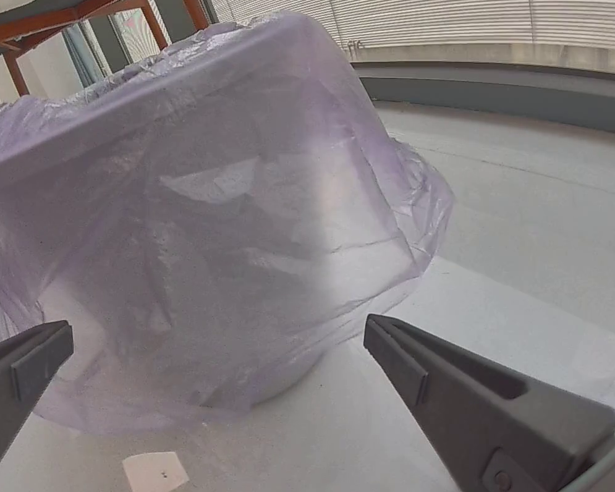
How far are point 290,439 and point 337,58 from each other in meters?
0.239

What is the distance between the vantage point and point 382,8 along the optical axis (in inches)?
20.17

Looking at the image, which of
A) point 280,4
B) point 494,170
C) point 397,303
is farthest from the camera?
point 280,4

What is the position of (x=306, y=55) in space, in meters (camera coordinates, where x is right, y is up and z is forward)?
(0.003, 0.081, 0.124)

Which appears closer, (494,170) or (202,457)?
(202,457)

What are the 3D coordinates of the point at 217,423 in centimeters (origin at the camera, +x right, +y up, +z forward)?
(-6.1, -13.9, 23.3)

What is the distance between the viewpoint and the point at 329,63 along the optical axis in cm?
13.5

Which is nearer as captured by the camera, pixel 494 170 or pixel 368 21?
pixel 494 170

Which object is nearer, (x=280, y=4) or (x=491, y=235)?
(x=491, y=235)

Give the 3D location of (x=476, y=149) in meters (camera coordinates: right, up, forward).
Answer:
(0.219, 0.110, 0.387)

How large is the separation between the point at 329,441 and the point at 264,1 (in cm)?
91.3

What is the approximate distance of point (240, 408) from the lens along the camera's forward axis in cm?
23.8

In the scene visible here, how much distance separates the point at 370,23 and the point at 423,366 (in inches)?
26.26

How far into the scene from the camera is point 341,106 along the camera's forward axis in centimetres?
14.8

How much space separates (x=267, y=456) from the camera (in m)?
0.211

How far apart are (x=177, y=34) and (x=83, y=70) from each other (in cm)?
210.0

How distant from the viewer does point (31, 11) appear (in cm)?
27.5

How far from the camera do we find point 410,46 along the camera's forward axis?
0.530 m

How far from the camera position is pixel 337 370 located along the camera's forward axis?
0.252 meters

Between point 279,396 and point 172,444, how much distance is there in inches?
3.49

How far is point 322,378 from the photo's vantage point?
9.82 inches

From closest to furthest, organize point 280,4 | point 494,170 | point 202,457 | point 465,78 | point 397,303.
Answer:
point 202,457 < point 397,303 < point 494,170 < point 465,78 < point 280,4

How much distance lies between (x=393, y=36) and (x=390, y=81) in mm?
108
